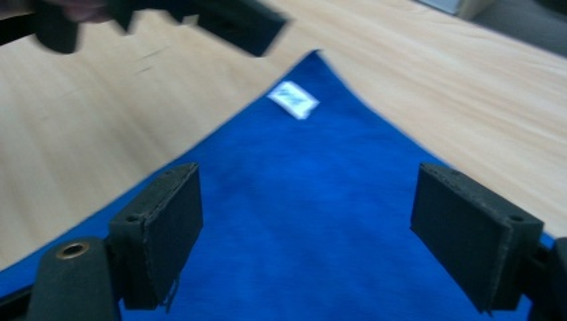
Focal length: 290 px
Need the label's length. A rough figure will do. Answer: 4 cm
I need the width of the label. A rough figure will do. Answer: 2 cm
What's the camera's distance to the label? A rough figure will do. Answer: 25 cm
